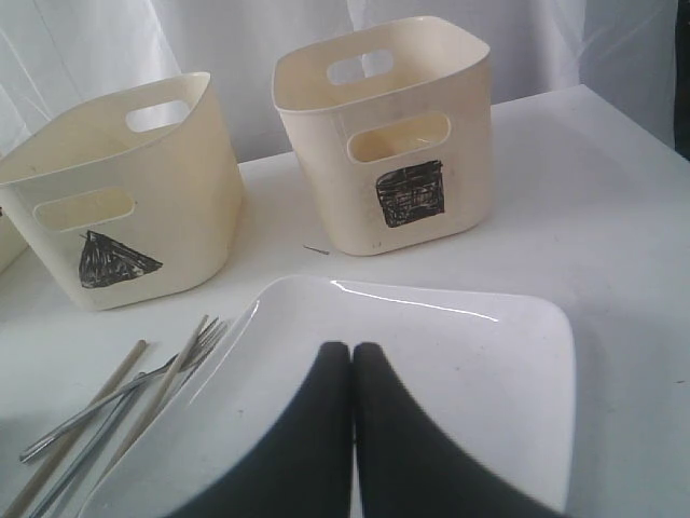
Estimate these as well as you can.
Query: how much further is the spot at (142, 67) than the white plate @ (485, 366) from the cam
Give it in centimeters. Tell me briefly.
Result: Estimated 41.9 centimetres.
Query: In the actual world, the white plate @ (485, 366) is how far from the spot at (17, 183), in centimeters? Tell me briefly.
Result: Just about 34.1 centimetres.
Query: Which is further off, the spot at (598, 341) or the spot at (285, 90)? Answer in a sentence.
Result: The spot at (285, 90) is the more distant one.
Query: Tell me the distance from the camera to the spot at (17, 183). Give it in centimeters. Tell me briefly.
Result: Close to 38.3 centimetres.
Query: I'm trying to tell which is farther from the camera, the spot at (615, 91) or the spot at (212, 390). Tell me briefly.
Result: The spot at (615, 91), by depth.
